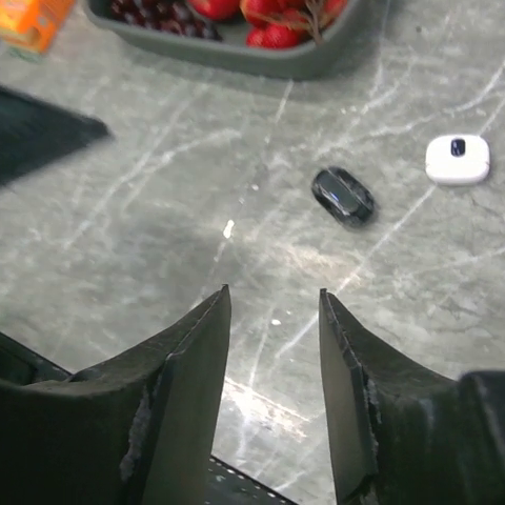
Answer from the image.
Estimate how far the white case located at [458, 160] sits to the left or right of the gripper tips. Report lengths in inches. Estimate: 6.0 in right.
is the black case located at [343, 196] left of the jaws nope
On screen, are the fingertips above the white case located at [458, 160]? Nope.
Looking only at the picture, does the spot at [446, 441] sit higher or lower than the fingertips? In the picture, the spot at [446, 441] appears lower than the fingertips.
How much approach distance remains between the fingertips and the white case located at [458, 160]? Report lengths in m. Looks like 0.210 m.
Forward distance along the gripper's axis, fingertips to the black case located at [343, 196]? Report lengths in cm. 19.9 cm in the pointing direction.
